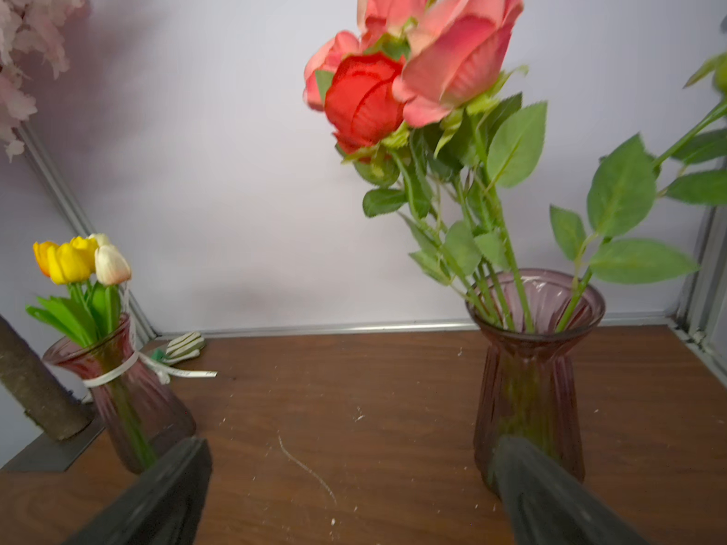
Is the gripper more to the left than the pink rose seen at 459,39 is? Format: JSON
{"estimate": true}
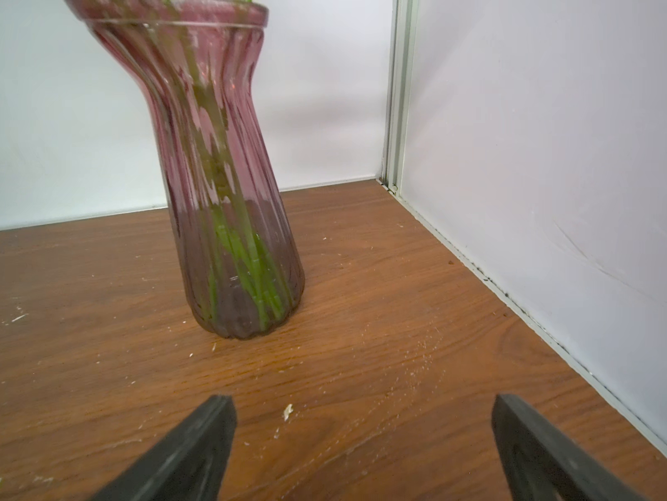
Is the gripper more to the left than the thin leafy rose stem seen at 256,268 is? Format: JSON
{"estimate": false}
